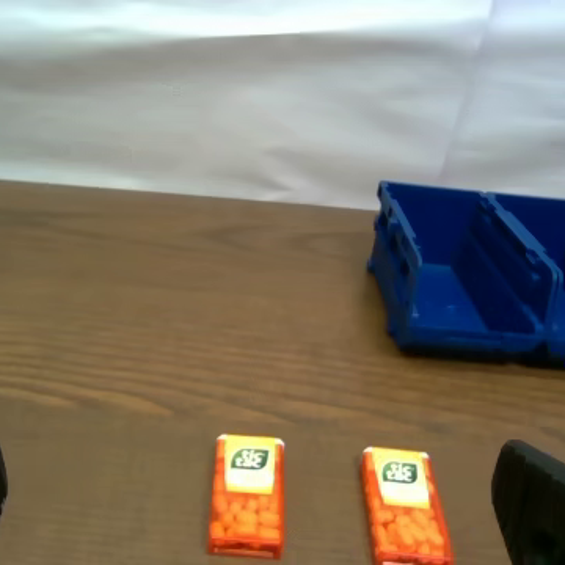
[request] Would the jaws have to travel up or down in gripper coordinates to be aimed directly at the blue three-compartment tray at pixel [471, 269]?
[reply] down
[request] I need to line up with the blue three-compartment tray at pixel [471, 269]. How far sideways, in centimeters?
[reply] 18.6 to the right
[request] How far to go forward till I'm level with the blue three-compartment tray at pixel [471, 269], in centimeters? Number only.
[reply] 35.5
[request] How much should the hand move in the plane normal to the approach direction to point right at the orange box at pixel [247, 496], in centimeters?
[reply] 0.3 to the left / 13.8 down
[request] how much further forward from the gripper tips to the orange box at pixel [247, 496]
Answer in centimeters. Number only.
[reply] 11.2
